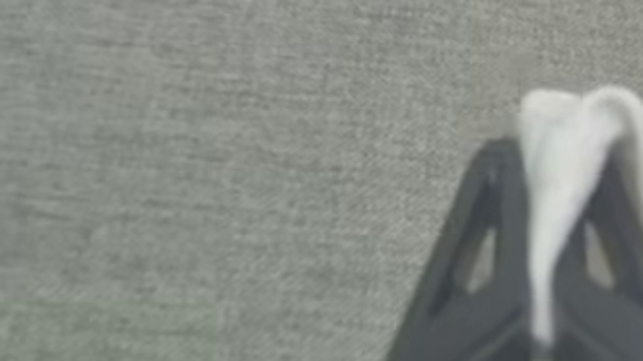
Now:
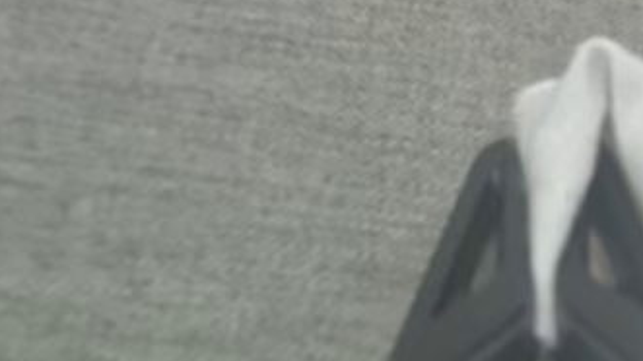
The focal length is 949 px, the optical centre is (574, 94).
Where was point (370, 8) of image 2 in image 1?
[323, 67]
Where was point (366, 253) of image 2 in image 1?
[322, 261]
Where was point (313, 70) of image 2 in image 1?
[279, 119]
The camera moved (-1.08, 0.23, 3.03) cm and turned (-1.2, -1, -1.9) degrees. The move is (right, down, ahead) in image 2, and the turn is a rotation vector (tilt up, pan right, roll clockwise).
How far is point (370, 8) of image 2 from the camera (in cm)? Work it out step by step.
Match in image 1: (323, 67)
Lens distortion: small
Corrected for the turn = (323, 67) rotated by (1.2, 1, 1.9) degrees = (342, 39)
Shift in y = 39 - 8 = 31 px
Pixels from centre = 39 - 94 = -55 px
Depth = (focal length · move down - pixels from centre · move ahead) / shift = (949 · 0.23 - (-55) · 3.03) / 31 = (218.27 - (-166.65)) / 31 = 384.92 / 31 = 12.4 cm
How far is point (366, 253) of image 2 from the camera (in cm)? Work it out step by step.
Match in image 1: (322, 261)
Lens distortion: small
Corrected for the turn = (322, 261) rotated by (1.2, 1, 1.9) degrees = (335, 232)
Shift in x = 335 - 366 = -31 px
Pixels from centre = 335 - 574 = -239 px
Depth = (focal length · move right - pixels from centre · move ahead) / shift = (949 · (-1.08) - (-239) · 3.03) / (-31) = (-1024.92 - (-724.17)) / (-31) = -300.75 / (-31) = 9.7 cm
